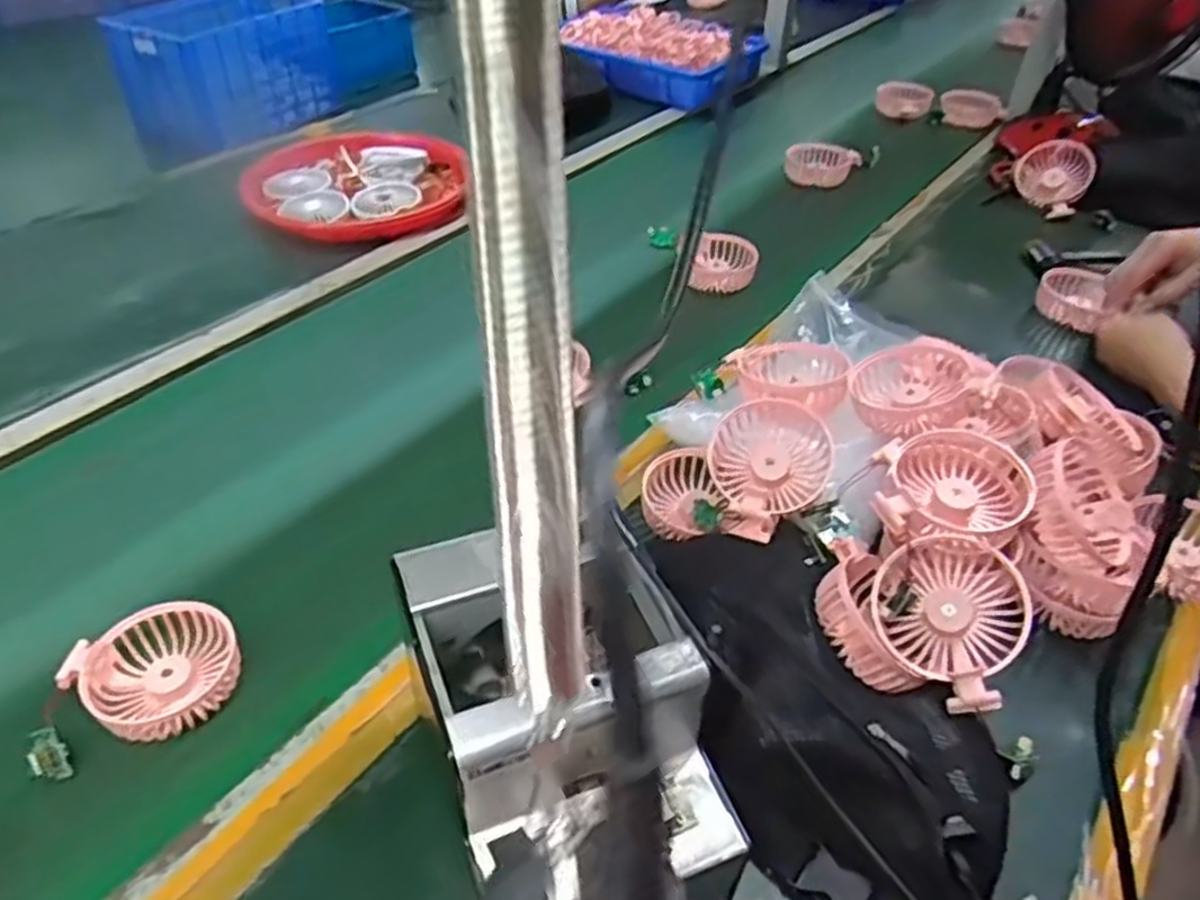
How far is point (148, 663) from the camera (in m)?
0.522
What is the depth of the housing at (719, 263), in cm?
92.0
